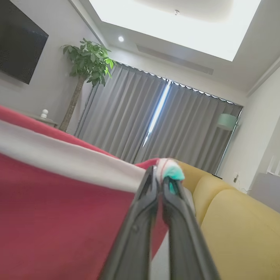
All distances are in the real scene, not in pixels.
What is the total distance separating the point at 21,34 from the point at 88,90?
170.0 cm

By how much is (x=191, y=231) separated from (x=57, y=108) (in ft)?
11.995

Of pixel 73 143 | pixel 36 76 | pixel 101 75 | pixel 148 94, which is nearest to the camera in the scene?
pixel 73 143

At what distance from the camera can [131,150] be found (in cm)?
387.0

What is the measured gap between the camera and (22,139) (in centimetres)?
12.1

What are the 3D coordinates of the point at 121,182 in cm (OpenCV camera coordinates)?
(-1.0, 2.5, 11.0)

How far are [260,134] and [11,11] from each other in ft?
9.722

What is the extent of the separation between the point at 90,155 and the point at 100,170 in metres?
0.011

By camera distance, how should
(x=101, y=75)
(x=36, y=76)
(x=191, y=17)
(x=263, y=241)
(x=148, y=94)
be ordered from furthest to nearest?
(x=148, y=94), (x=101, y=75), (x=36, y=76), (x=191, y=17), (x=263, y=241)

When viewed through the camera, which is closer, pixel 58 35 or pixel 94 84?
pixel 58 35

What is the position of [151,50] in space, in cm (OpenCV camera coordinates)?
(21.4, -167.4, 372.5)

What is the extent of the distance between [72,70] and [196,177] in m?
2.638

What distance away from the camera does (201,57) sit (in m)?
3.159

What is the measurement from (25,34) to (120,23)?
4.900 feet

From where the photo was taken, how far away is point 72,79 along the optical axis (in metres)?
3.508

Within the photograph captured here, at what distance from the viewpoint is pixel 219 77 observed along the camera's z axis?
342.9cm

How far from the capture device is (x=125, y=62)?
4.070 m

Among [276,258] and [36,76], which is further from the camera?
[36,76]

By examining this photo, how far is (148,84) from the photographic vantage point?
3.946 meters

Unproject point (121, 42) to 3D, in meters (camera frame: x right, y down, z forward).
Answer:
(-0.345, -1.902, 3.955)

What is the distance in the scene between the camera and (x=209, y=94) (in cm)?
365.1

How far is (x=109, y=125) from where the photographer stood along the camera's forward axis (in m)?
4.031

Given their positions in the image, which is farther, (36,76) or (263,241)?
(36,76)
